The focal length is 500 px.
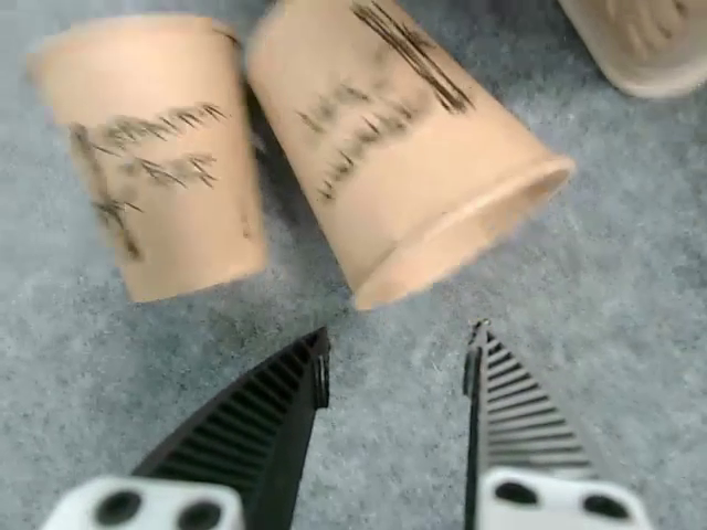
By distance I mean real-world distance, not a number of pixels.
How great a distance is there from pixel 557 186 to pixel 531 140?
23 mm

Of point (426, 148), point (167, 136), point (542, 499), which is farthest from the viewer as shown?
point (167, 136)

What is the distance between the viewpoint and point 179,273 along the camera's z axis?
165 mm

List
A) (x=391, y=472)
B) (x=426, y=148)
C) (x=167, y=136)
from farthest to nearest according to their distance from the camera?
(x=391, y=472)
(x=167, y=136)
(x=426, y=148)

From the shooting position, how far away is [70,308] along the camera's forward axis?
0.248 metres

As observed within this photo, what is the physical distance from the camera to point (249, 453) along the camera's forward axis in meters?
0.089

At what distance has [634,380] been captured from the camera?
0.165 meters

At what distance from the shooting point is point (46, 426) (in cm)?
26.3

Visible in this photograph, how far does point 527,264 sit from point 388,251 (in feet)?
0.234

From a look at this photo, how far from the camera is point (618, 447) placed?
0.169m

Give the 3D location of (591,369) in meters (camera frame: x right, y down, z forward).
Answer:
(0.081, 0.035, 0.169)

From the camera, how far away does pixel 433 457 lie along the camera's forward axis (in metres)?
0.192

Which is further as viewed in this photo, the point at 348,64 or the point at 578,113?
the point at 578,113

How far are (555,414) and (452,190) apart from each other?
0.053 m

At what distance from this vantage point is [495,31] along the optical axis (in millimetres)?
169

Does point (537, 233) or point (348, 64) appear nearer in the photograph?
point (348, 64)

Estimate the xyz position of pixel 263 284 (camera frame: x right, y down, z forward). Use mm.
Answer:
(-37, 8, 209)

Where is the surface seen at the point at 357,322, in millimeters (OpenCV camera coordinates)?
(2, 23, 196)

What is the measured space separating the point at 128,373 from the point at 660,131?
9.39 inches

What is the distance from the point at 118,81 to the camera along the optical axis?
15.2cm

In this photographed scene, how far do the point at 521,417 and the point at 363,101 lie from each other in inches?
3.35

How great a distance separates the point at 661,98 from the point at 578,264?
5.6 centimetres

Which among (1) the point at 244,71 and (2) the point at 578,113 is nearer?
(2) the point at 578,113
